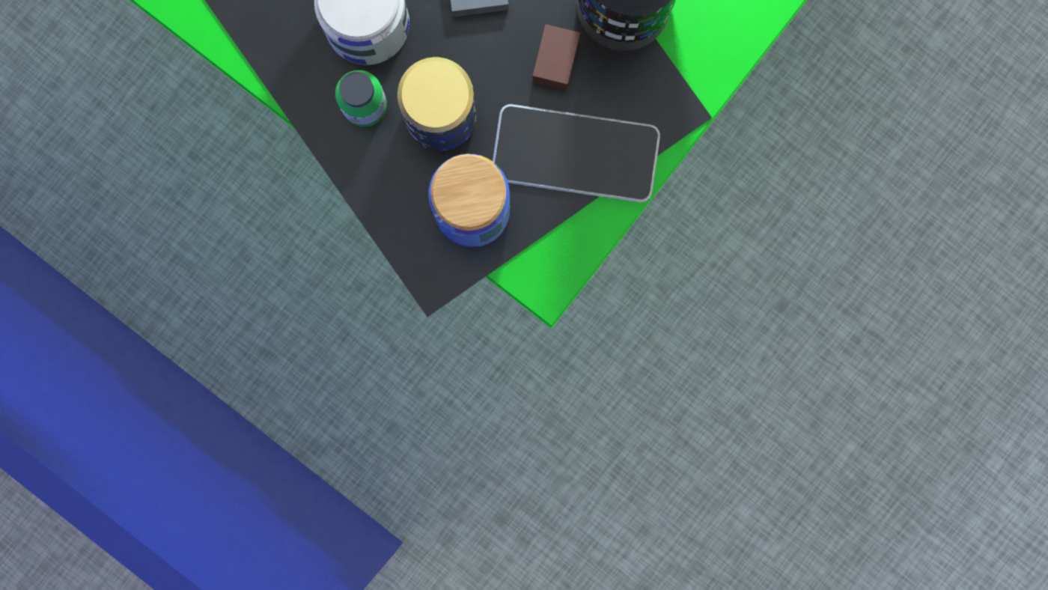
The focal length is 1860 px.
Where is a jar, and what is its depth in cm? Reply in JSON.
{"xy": [470, 200], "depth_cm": 157.6}
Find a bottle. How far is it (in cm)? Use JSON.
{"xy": [361, 98], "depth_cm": 164.4}
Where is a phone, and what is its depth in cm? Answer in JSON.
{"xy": [576, 153], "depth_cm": 172.1}
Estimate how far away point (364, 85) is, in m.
1.645
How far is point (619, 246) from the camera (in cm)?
248.9
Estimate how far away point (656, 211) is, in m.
2.492
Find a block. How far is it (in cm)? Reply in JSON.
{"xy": [555, 57], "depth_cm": 170.1}
